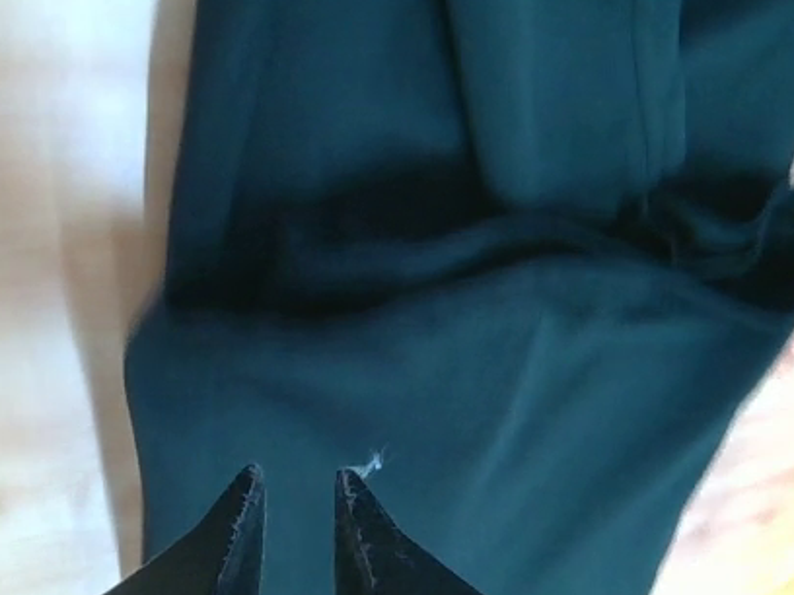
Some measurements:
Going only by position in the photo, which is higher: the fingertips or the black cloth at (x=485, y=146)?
the black cloth at (x=485, y=146)
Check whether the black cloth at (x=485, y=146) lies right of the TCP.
yes
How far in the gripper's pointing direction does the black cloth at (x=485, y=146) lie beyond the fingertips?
3.1 inches
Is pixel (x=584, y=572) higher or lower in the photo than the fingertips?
lower
